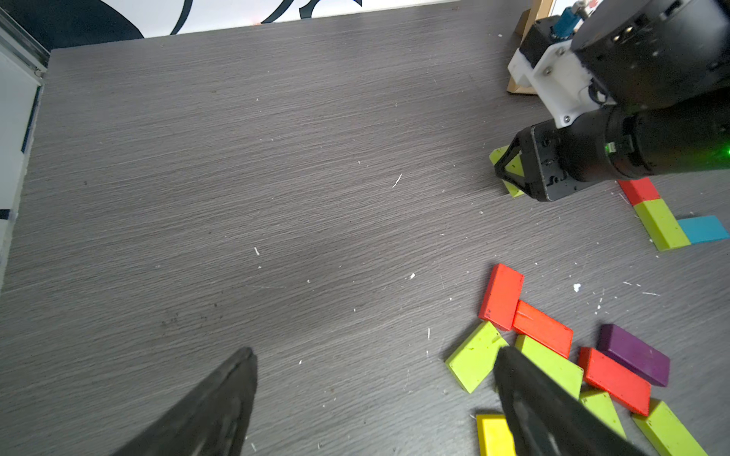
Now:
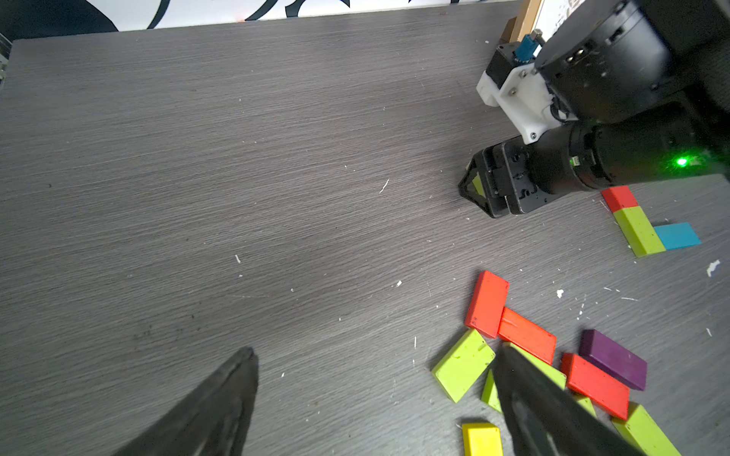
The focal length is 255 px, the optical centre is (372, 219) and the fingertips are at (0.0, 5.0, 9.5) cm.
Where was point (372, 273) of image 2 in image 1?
[386, 266]
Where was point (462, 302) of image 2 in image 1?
[476, 295]
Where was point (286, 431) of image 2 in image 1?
[304, 415]
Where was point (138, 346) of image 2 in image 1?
[166, 332]
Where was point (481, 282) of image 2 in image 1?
[495, 275]
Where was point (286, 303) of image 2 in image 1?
[303, 293]
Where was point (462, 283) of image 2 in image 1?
[476, 276]
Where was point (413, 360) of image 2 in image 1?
[426, 350]
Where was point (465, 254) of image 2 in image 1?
[479, 247]
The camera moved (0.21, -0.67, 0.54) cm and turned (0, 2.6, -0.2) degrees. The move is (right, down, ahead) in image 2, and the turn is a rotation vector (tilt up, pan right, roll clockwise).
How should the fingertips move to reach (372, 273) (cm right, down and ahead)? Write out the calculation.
Match in image 1: (386, 266)
Lens distortion: small
Corrected for the turn = (386, 266) rotated by (0, -2.6, 0.2) degrees = (374, 266)
Shift in y = 266 - 273 = -7 px, too small to triangulate
Estimated depth: about 28.2 cm
Right of the camera: about 0.0 cm
Down from the camera: about 5.7 cm
Offset = (right, down, depth) - fingertips = (0.0, 5.7, 28.2) - (0.0, 5.0, 9.5) = (0.0, 0.7, 18.7) cm
Is that point where the fingertips would close? no
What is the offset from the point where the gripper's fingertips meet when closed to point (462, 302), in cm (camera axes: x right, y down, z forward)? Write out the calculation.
Match in image 1: (476, 295)
Lens distortion: small
Corrected for the turn = (476, 295) rotated by (0, -2.6, 0.2) degrees = (462, 294)
Shift in y = 294 - 302 = -8 px, too small to triangulate
Estimated depth: about 28.1 cm
Right of the camera: about 9.9 cm
Down from the camera: about 8.6 cm
Offset = (right, down, depth) - fingertips = (9.9, 8.6, 28.1) - (0.0, 5.0, 9.5) = (9.9, 3.6, 18.6) cm
Is that point where the fingertips would close? no
